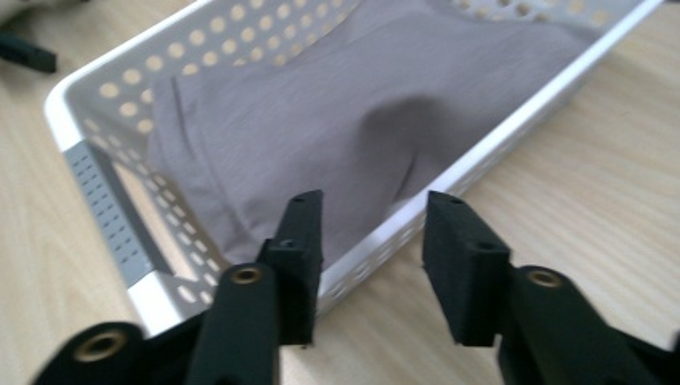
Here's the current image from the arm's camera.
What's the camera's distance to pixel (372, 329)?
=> 0.177 m
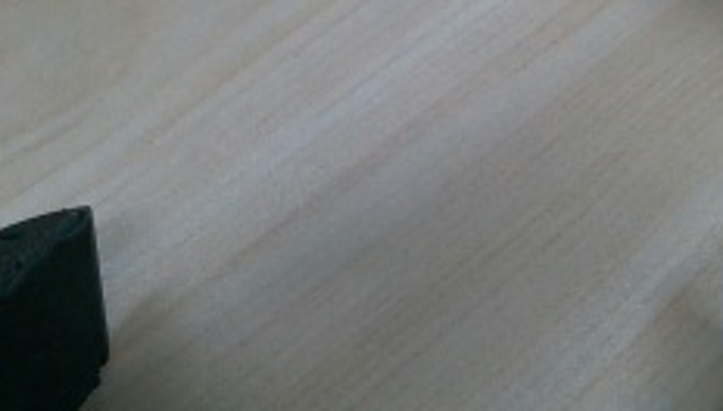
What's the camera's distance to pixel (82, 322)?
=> 0.079 m
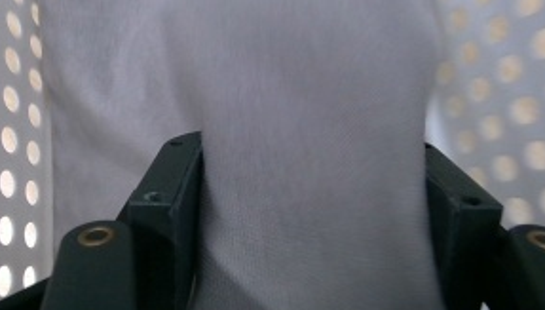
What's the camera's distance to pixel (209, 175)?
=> 0.091 m
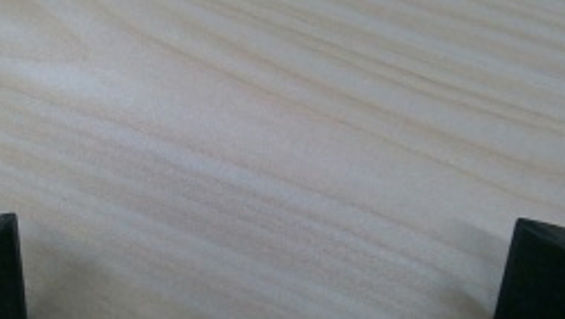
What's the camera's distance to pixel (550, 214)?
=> 0.117 m
